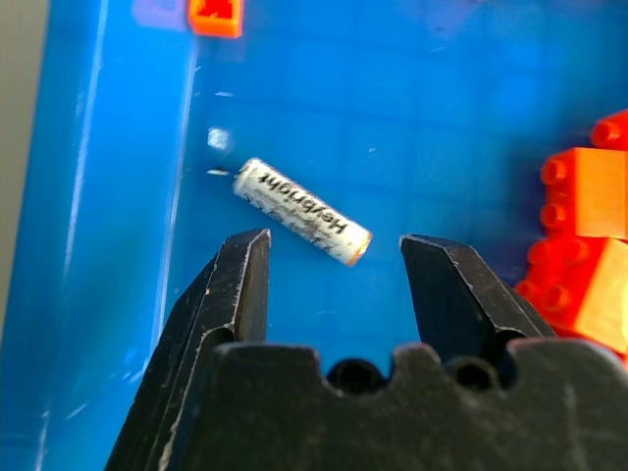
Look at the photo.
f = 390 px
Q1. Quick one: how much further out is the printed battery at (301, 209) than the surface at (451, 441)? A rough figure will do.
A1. The printed battery at (301, 209) sits deeper in the scene than the surface at (451, 441), by 8 cm.

